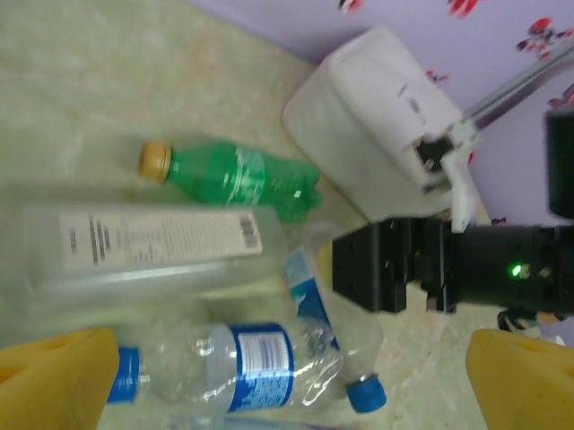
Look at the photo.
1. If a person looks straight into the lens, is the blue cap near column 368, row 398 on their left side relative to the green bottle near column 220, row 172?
Yes.
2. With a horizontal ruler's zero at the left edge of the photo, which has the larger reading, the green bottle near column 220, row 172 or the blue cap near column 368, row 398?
The blue cap.
